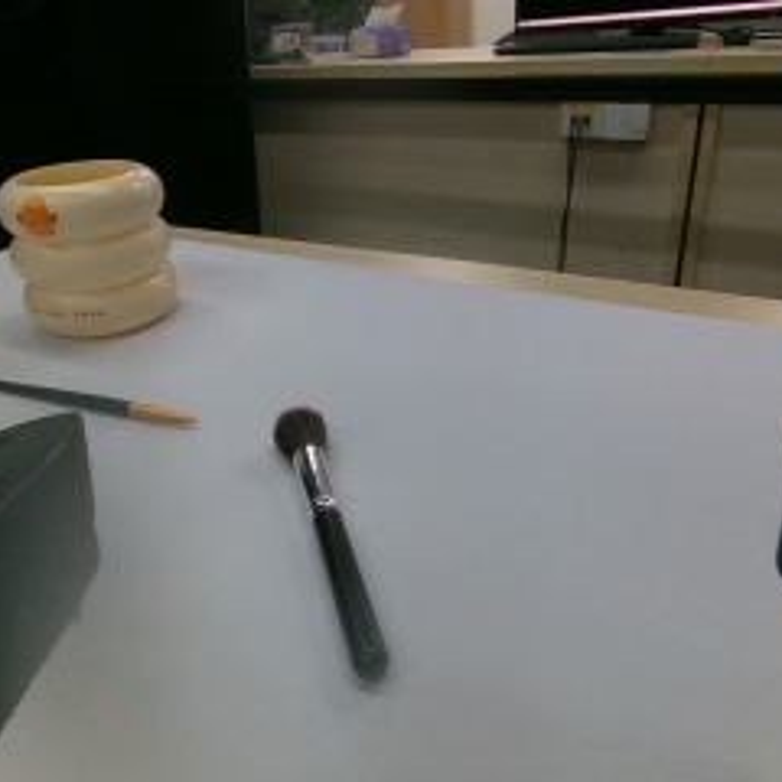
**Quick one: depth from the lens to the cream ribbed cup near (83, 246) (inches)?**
Approx. 17.0 in.

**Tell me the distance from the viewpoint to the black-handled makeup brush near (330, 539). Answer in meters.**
Approx. 0.259 m.

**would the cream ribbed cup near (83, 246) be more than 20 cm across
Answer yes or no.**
No.

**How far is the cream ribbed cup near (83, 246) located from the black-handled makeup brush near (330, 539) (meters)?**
Approx. 0.276 m.

